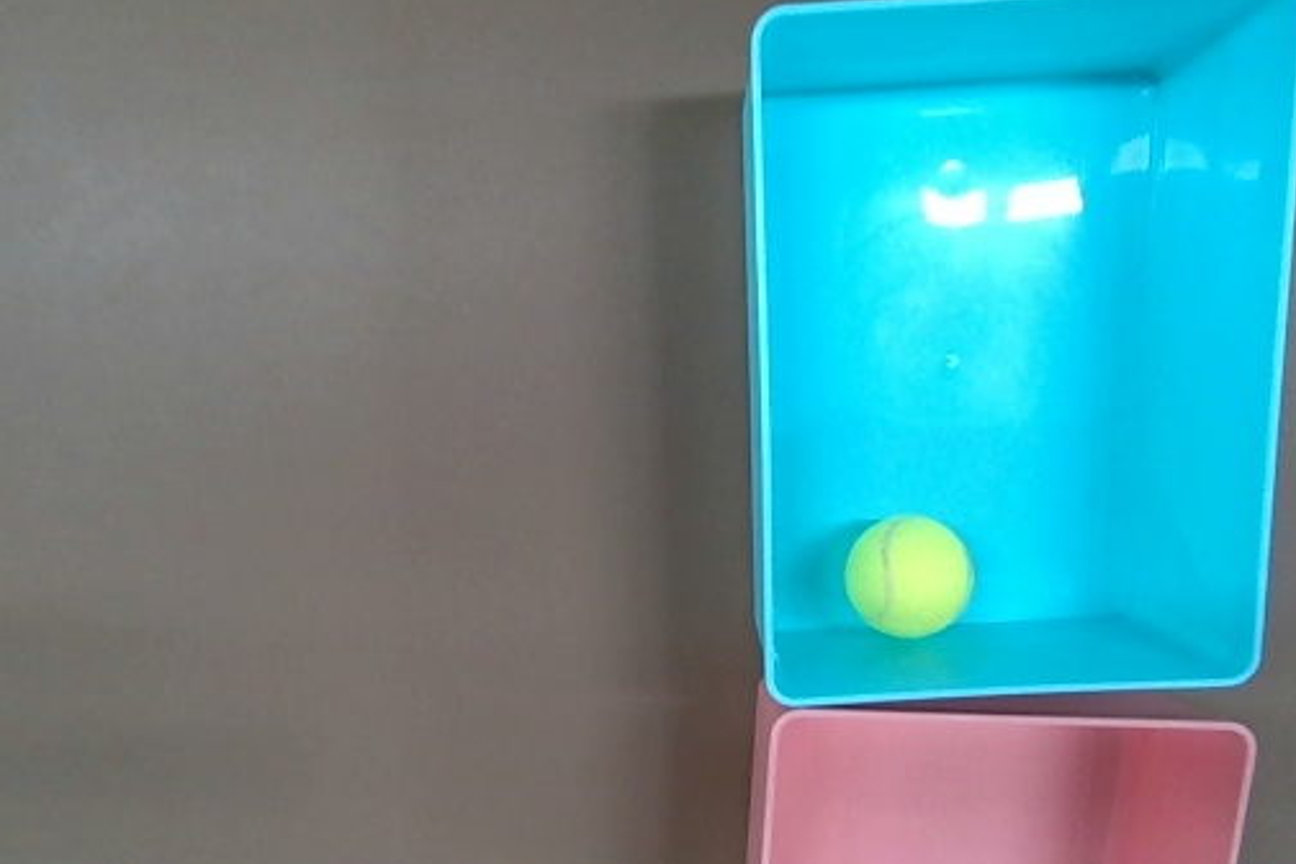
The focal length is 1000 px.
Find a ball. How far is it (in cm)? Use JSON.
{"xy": [911, 579], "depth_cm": 49.6}
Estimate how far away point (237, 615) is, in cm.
54.1
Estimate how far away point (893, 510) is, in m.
0.544
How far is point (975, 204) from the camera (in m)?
0.518
